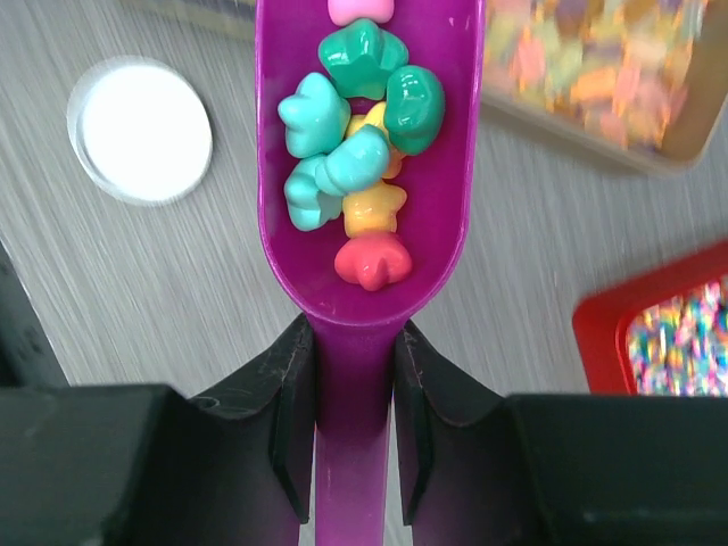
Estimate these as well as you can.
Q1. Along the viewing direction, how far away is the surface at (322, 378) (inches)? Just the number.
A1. 4.9

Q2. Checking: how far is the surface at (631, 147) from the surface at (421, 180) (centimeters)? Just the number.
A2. 29.1

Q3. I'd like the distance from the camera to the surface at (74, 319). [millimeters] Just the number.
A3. 304

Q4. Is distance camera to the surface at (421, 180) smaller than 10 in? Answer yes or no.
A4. Yes.

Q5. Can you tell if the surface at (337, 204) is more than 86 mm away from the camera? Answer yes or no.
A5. Yes.

